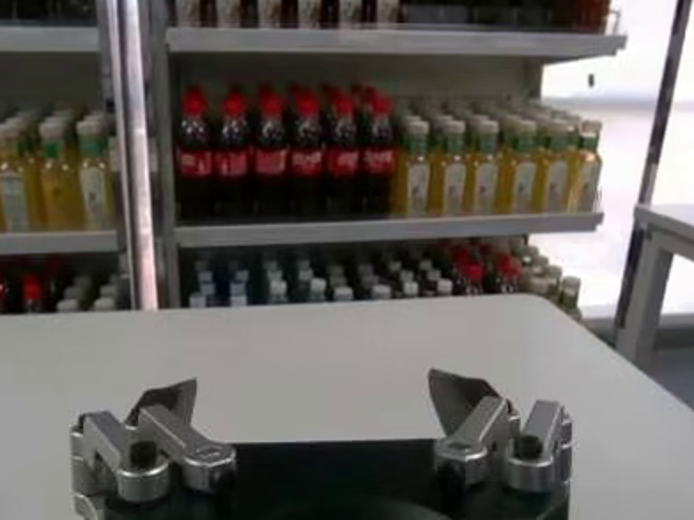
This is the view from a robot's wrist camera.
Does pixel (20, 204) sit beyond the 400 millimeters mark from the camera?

yes

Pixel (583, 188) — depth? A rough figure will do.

1248 millimeters

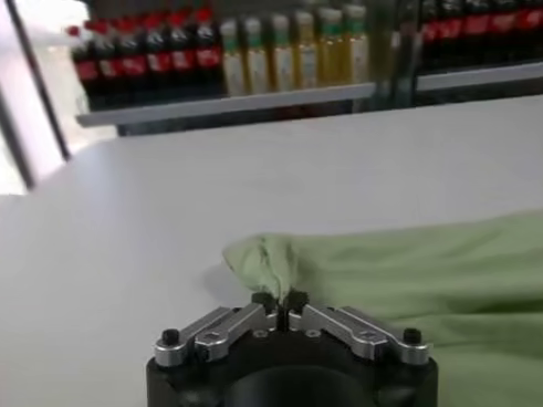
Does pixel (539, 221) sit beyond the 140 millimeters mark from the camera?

yes

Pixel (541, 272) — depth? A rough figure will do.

248 millimeters

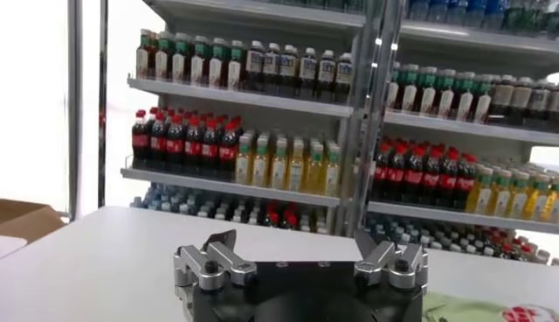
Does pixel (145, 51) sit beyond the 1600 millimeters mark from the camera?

no

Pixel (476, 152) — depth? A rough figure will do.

1476 millimeters

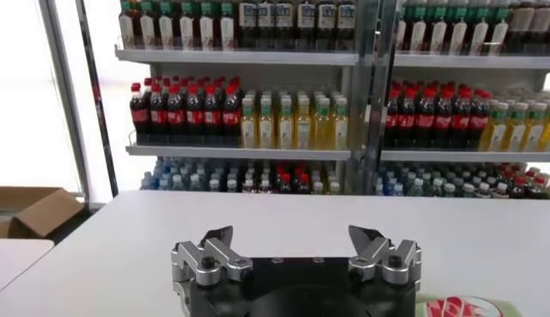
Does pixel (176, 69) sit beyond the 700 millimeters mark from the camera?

yes

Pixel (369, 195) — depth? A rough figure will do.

1043 millimeters

